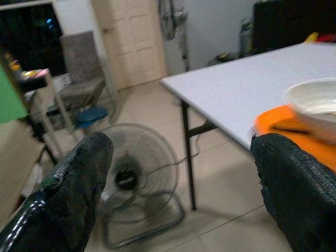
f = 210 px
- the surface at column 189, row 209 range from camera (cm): 104.1
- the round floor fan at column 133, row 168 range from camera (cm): 87.3
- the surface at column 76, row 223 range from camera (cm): 6.4
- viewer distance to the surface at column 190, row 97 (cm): 59.2
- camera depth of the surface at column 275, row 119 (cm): 35.9
